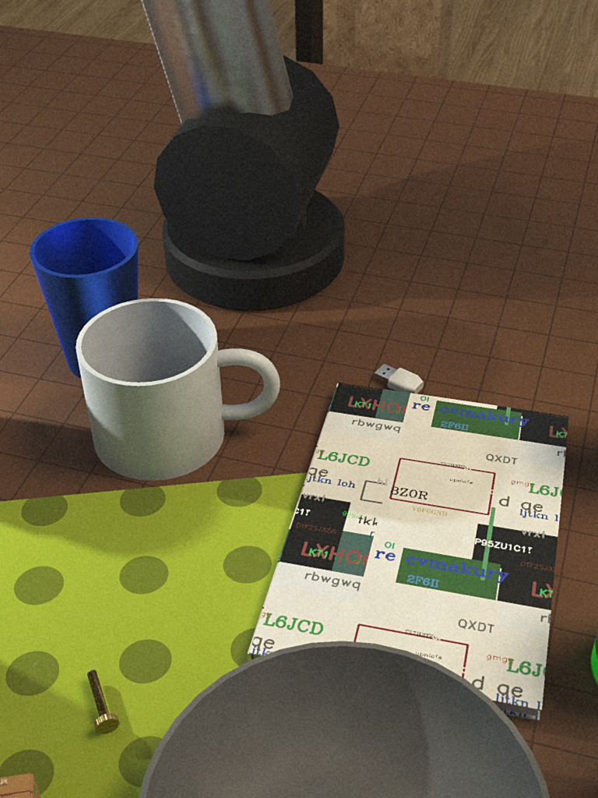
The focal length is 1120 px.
distance from camera to the USB stick seen at (x=399, y=379)? 0.739 m
At what distance from the camera does the cup seen at (x=84, y=256) appear? 0.750 m
Say whether pixel (x=416, y=700) is located less than 0.3 m from the camera that shot this. (Y/N) N
How far does the camera sit from the bolt seen at (x=105, y=717)? 0.546 m
Can you tell how far the mug seen at (x=169, y=408) is from the camera? 0.649 m
